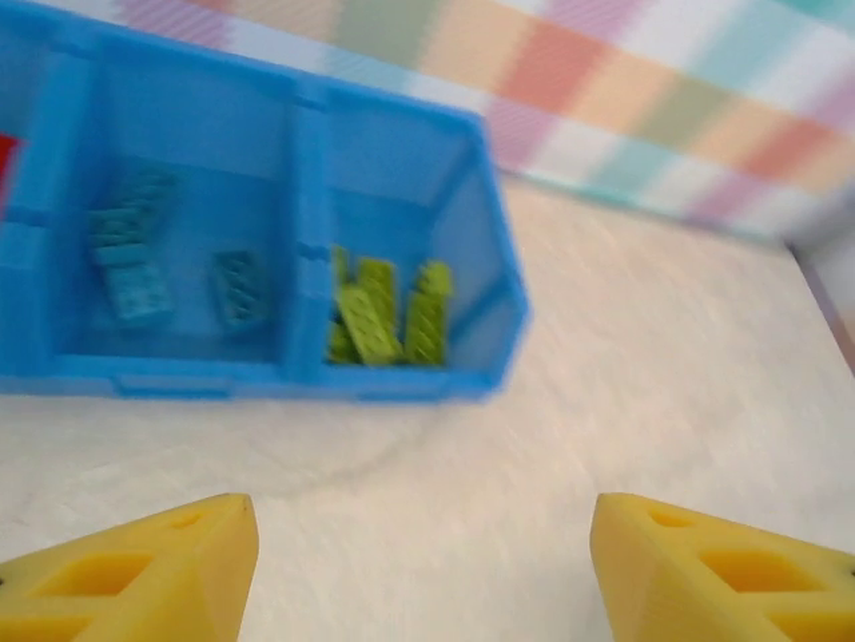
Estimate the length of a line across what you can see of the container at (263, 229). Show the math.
Physical span ≈ 24.5 cm
Edges: (260, 396), (266, 64)
Span in the image = √((266 - 260)² + (396 - 64)²) = 332 px
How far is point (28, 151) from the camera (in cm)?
28.9
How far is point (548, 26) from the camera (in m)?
0.487
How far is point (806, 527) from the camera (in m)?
0.527
